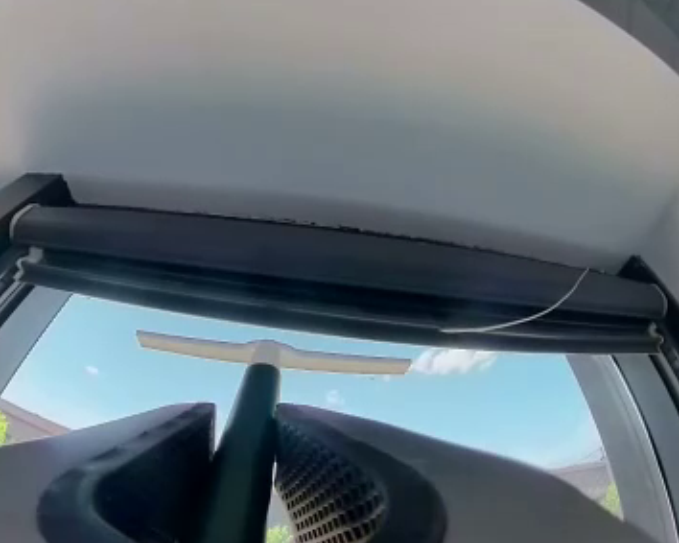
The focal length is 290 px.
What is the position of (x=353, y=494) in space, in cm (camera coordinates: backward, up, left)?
(-6.9, -5.8, -0.7)

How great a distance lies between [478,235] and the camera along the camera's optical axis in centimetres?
37.2

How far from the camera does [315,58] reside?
22.6 centimetres

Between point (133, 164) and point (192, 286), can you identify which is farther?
point (133, 164)

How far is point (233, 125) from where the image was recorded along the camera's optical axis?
0.834ft

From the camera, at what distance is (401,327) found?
0.778 ft

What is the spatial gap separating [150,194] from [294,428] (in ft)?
1.054

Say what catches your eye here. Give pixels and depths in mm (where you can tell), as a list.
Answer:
- dark handle (227,522): 65 mm
- pale crossbar blade (271,354)
- window glass (465,400)

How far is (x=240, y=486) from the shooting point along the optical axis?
0.261ft

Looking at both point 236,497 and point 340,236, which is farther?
point 340,236

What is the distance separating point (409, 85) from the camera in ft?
0.825

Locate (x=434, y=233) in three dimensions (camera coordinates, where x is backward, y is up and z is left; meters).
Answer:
(-0.364, 0.046, -0.117)

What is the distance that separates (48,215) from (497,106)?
468mm

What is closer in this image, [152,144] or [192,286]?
[192,286]

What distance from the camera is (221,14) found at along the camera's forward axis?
7.30 inches

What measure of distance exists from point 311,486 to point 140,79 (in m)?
0.340

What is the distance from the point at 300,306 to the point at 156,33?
282mm

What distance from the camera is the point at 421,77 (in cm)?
24.8
